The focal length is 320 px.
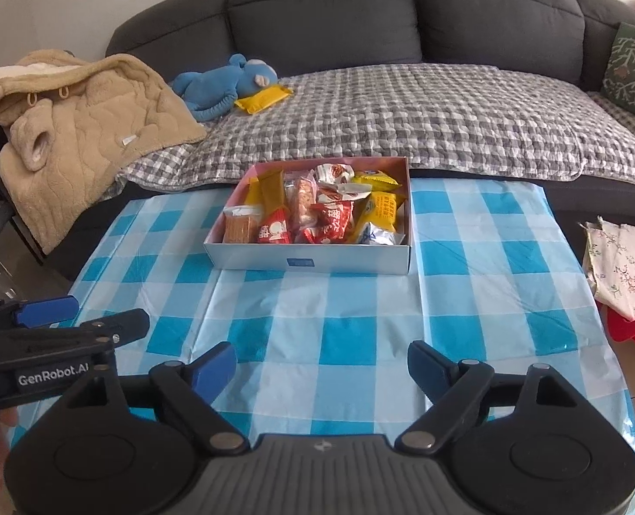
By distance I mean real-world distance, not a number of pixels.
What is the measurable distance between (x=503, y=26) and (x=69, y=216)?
4.184 ft

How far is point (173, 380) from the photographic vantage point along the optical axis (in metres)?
0.078

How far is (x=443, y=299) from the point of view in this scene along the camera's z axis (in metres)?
0.327

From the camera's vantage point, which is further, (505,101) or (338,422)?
(505,101)

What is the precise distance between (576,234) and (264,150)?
580mm

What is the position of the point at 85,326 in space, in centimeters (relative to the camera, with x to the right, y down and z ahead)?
(-11.4, 3.3, 12.7)

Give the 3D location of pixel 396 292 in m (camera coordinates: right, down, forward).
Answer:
(0.086, 0.038, 0.346)

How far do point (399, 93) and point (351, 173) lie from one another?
27.8 cm

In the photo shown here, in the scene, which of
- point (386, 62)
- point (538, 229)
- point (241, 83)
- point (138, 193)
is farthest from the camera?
point (386, 62)

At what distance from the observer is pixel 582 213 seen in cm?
46.3

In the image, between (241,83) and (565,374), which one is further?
(241,83)

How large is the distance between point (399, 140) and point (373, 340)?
334 mm

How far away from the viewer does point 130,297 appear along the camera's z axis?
417mm

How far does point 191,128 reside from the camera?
674 mm

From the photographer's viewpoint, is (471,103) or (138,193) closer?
(471,103)

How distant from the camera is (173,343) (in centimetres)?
35.2

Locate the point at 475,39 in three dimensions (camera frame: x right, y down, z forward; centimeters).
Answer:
(45.4, -64.1, 70.2)

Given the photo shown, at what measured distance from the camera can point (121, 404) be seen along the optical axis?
0.200 feet

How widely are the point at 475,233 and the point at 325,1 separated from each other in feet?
2.730

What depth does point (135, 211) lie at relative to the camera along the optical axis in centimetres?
57.5

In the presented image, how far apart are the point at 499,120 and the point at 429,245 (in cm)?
30.4

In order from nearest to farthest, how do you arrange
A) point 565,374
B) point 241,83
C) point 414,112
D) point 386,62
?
point 565,374 → point 414,112 → point 241,83 → point 386,62

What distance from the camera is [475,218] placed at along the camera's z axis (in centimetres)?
40.7
